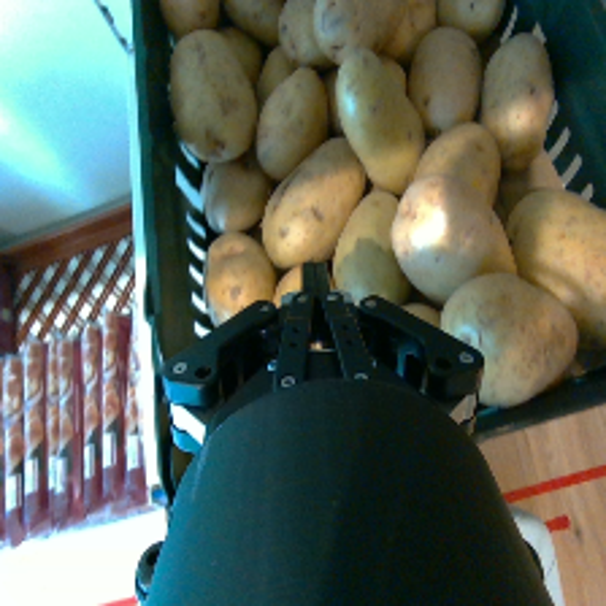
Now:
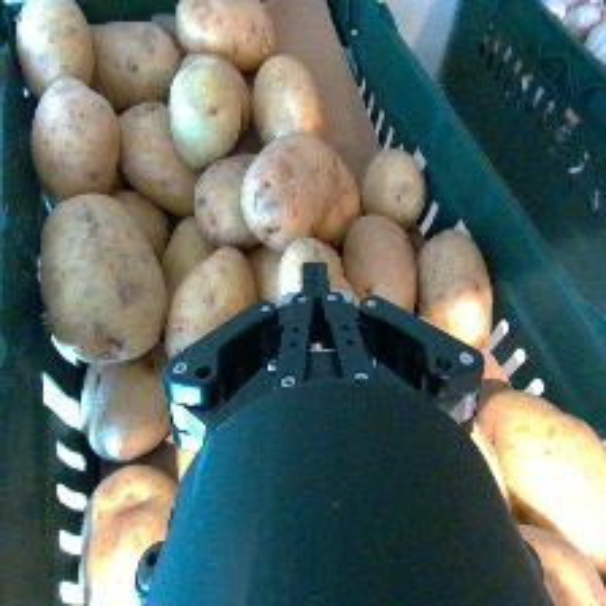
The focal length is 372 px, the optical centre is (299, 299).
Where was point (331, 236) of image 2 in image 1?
[402, 53]
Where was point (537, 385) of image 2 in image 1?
[589, 190]
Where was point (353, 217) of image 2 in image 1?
[425, 31]
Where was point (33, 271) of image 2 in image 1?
[165, 93]
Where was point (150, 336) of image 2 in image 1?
[243, 140]
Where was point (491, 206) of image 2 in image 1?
[566, 0]
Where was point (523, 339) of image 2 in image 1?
[581, 144]
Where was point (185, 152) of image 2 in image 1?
out of view
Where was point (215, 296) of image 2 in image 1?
[291, 107]
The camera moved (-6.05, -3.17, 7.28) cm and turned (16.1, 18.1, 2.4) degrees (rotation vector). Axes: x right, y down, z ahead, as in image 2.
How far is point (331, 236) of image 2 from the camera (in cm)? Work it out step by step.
Match in image 1: (402, 53)
Lens distortion: too large to triangulate
Depth ≈ 35.6 cm
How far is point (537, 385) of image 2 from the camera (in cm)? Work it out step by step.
Match in image 1: (589, 190)
Lens distortion: too large to triangulate
Depth ≈ 29.2 cm
